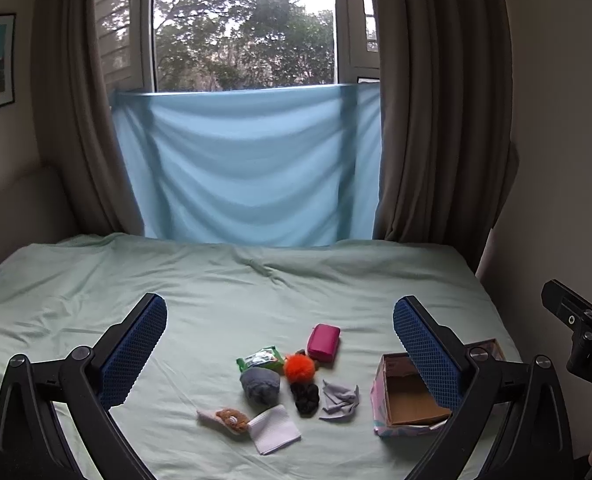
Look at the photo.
What's the spatial distance between the green packet at <260, 358> and the blue cloth at <246, 171>? (Unit: cm)
82.4

What's the spatial distance between the black scrunchie at <305, 398> and the orange pompom at <300, 368>? (Unit: cm)
7.7

What's the spatial distance between the white folded cloth at <275, 429> and the green bedsheet at <237, 293>? (Unit: cm)
47.2

What's the spatial distance between pixel <311, 67> and the crumpled grey cloth at <339, 401>? (Unit: cm)
117.4

What's the spatial distance between the pink pouch at <324, 342> and the grey knit ball at <260, 385>? (Unit: cm)
20.9

